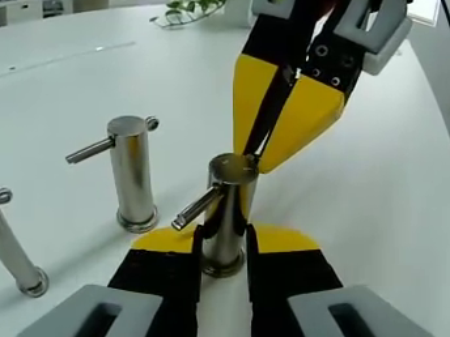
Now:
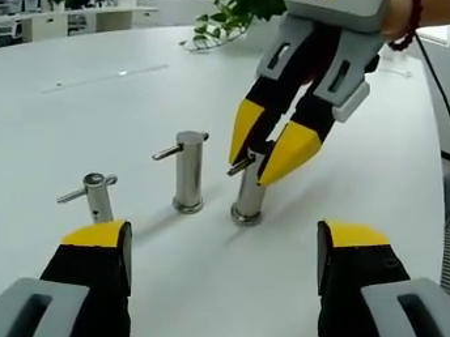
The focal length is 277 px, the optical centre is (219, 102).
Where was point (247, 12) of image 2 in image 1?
out of view
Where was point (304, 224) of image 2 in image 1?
hidden
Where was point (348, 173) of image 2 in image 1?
[352, 165]
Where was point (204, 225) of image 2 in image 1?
hidden
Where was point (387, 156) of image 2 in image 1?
[394, 141]
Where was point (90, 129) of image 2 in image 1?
[33, 118]
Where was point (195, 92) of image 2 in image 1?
[163, 69]
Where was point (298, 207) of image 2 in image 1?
[292, 217]
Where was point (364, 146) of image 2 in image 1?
[365, 130]
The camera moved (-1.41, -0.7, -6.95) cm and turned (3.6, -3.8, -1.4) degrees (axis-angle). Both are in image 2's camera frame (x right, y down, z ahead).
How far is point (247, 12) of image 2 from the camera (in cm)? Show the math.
Same point in image 1: out of view, so can't triangulate
Depth by eye ≈ 82.7 cm
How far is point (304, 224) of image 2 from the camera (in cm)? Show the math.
Same point in image 1: hidden, so can't triangulate
Depth by eye ≈ 20.3 cm
